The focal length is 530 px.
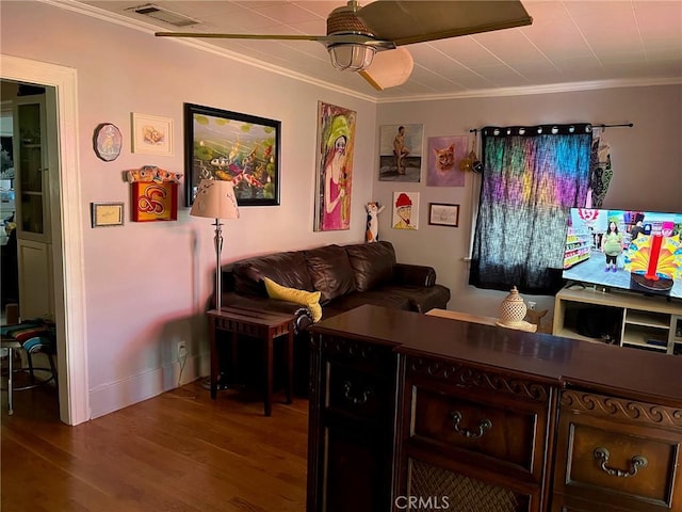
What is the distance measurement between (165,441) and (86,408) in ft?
2.01

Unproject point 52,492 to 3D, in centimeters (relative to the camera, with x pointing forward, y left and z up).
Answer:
(254, 139, -114)

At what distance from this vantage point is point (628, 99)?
463 cm

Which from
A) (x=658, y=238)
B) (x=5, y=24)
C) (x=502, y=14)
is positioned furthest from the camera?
(x=658, y=238)

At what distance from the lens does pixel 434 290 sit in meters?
5.36

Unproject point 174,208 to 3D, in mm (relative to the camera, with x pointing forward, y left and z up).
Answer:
(3689, 1165, 331)

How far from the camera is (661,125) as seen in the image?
453cm

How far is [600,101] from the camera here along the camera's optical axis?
474 centimetres

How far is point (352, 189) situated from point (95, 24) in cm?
313

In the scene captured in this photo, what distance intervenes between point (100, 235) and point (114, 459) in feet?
4.32

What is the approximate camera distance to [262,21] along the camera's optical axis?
125 inches

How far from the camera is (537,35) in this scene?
3.28 meters

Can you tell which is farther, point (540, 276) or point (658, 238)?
point (540, 276)

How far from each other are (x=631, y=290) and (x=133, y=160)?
3.95m

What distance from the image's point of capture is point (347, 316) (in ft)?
6.40

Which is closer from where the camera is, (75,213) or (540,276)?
(75,213)

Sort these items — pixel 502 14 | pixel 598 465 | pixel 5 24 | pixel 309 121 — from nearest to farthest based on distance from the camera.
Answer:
1. pixel 598 465
2. pixel 502 14
3. pixel 5 24
4. pixel 309 121

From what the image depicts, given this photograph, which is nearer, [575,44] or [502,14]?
[502,14]

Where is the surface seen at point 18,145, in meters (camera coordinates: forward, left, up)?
(3.91, 2.39, 0.82)

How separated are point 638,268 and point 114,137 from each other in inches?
159

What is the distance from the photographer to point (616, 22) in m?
3.01

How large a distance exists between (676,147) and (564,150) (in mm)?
877

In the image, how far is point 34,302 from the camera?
4.02 m
